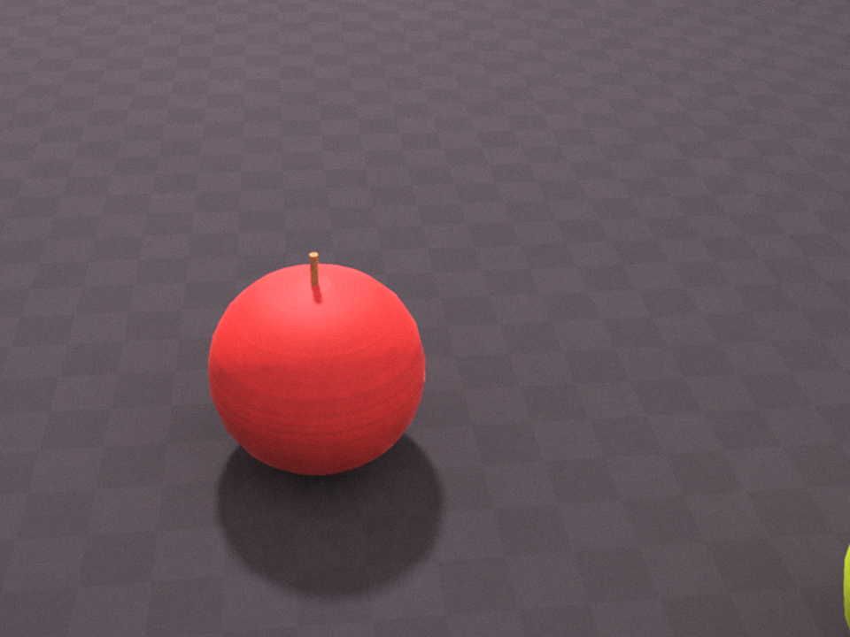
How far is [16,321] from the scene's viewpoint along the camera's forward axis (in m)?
0.418

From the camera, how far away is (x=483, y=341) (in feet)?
1.359

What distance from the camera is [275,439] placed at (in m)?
0.318

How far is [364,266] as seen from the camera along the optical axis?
459 millimetres

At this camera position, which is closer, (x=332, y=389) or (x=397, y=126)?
(x=332, y=389)

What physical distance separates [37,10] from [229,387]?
0.507m

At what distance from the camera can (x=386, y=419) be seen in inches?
12.73

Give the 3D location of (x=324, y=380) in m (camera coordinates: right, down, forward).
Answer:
(-0.029, 0.018, 0.311)

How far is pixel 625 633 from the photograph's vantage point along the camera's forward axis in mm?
298

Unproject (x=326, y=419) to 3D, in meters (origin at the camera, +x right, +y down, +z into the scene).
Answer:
(-0.028, 0.029, 0.314)

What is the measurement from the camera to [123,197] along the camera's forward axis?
50.5 cm

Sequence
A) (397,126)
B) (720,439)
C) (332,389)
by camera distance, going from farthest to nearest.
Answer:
(397,126) → (720,439) → (332,389)

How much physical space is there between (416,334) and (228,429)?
0.064m

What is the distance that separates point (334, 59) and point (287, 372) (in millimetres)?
393

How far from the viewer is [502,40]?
0.701 meters

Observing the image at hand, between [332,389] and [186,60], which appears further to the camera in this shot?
[186,60]

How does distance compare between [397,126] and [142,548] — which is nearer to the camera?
[142,548]

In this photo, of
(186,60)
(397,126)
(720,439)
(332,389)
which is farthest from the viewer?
(186,60)

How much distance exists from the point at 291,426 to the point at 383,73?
37.6cm

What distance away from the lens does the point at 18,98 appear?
601 mm

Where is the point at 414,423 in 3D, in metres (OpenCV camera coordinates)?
(-0.003, 0.036, 0.372)

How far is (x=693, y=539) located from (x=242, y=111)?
36.7 cm

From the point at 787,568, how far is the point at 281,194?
0.291 m
